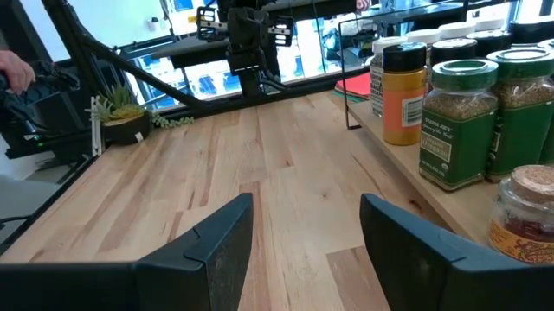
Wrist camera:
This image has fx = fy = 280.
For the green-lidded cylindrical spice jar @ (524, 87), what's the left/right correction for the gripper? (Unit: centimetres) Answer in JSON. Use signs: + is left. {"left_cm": -17.5}
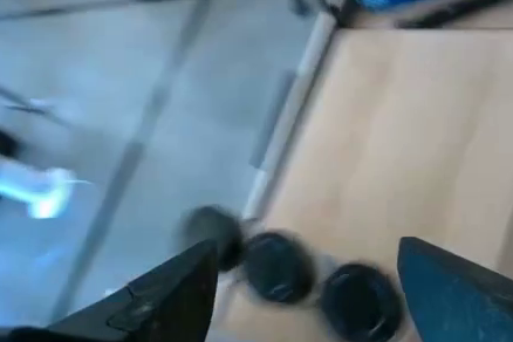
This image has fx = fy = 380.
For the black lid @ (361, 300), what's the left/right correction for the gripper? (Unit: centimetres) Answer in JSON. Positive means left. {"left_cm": -3.2}
